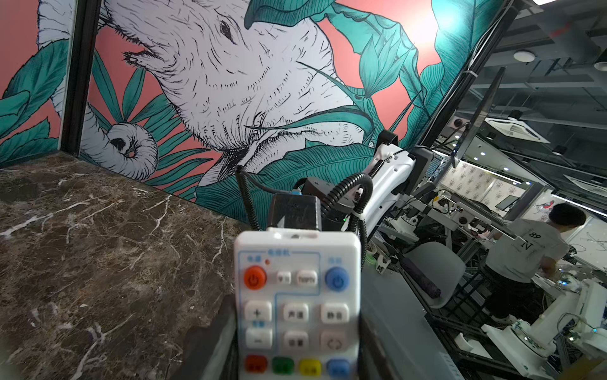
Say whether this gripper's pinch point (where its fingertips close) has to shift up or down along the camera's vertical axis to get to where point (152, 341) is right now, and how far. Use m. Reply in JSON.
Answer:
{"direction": "down", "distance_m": 0.181}

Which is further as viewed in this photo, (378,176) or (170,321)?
(170,321)

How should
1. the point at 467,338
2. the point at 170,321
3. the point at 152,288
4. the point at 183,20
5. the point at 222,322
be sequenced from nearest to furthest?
the point at 222,322 → the point at 170,321 → the point at 152,288 → the point at 183,20 → the point at 467,338

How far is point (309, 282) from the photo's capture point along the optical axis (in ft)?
0.230

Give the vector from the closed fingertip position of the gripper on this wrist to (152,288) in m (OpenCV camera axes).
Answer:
(-0.271, 0.133, 0.307)

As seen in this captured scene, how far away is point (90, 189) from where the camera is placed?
0.524 metres

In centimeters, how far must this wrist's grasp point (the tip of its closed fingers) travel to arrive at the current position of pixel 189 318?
39.4

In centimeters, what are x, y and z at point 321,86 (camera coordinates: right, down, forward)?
(7.5, -27.5, 65.0)

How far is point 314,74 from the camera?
636 millimetres

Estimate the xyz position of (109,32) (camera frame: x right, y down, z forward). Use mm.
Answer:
(-500, -375, 566)

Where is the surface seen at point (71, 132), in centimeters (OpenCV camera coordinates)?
(-65.7, -13.7, 62.0)

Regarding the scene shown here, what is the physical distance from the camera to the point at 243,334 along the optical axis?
0.071m

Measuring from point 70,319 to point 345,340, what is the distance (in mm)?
444

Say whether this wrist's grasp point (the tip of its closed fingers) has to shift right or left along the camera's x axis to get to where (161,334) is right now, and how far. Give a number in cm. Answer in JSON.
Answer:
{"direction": "left", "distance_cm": 22.0}

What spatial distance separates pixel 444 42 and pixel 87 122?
1.086 metres

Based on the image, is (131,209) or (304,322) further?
(131,209)

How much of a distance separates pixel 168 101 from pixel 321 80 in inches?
18.06

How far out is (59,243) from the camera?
38.7 cm

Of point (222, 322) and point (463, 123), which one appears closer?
point (222, 322)

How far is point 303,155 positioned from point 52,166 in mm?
662

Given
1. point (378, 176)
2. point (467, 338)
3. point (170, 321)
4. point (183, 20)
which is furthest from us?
point (467, 338)

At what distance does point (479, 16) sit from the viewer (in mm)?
614

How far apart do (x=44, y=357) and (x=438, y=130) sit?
97.0 cm

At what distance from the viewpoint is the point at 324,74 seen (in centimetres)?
63.8

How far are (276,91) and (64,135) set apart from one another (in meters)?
0.625

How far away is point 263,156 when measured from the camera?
2.341 ft

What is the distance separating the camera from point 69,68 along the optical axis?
1.841ft
